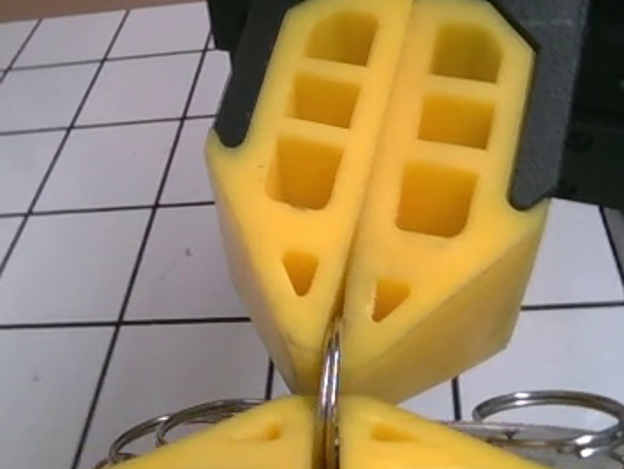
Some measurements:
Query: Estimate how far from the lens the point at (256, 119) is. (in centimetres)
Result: 10.4
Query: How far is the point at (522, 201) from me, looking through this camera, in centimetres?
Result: 9.5
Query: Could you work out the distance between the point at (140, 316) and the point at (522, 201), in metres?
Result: 0.371
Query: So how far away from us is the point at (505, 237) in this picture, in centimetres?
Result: 9.5
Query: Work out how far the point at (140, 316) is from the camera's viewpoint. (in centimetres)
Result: 43.6
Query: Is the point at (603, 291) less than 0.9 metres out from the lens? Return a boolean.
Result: True
